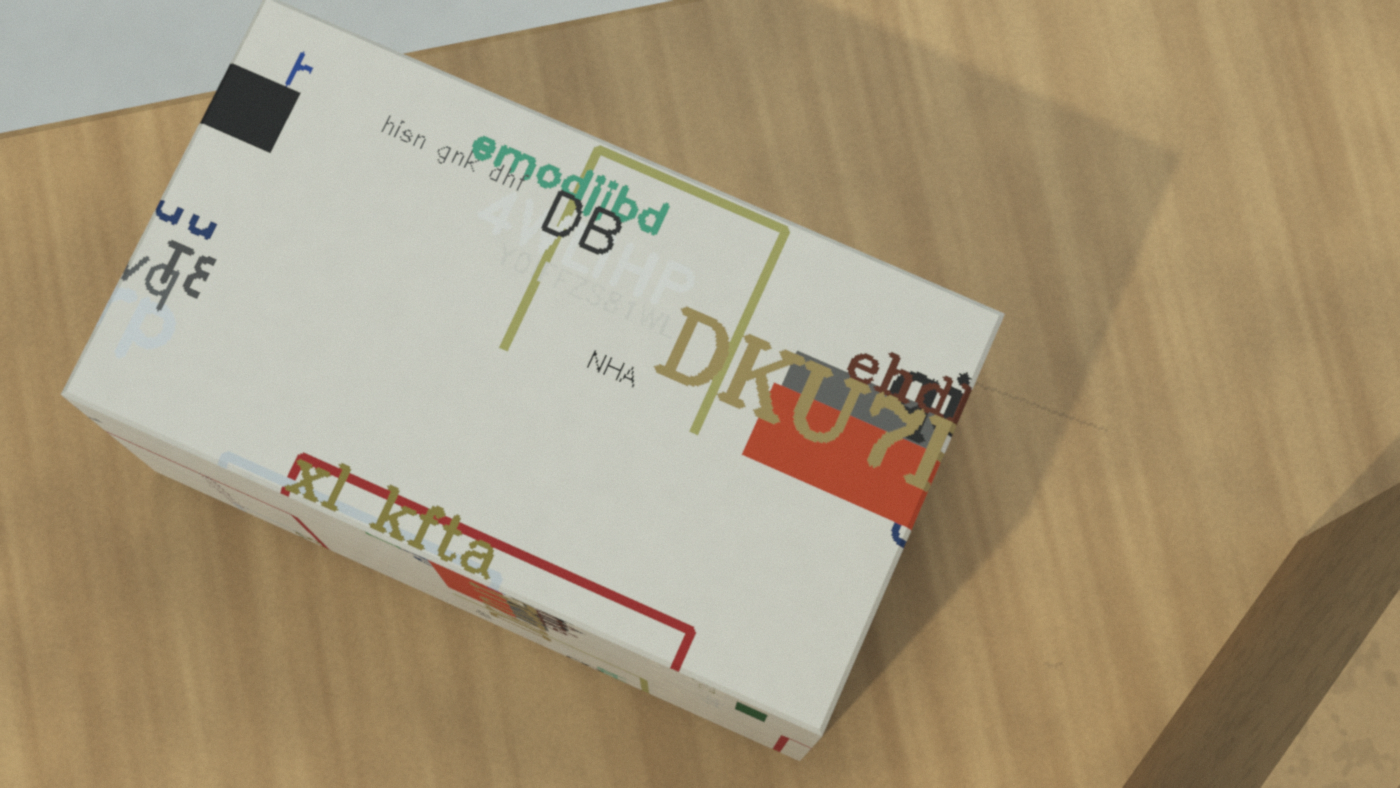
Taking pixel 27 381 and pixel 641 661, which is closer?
pixel 641 661

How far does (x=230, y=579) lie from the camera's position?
0.435 meters

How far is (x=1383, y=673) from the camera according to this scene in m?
0.314

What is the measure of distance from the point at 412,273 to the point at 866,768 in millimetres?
125

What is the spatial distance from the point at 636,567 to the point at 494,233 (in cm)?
5.6

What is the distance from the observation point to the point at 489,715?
431 millimetres

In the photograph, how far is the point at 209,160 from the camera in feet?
1.240

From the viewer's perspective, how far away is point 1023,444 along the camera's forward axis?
44.2 centimetres

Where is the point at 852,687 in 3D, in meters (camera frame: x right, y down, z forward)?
(0.027, 0.052, 0.432)

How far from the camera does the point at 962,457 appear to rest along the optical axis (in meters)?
0.441

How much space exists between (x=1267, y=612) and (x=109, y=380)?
195 mm

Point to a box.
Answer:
(534, 375)

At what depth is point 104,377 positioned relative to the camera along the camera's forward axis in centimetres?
37.1

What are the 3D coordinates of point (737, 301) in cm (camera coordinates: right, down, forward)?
(0.6, -1.4, 37.4)

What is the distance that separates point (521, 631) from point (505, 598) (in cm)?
5.1

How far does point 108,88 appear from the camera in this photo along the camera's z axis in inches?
43.99

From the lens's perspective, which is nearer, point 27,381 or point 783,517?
point 783,517
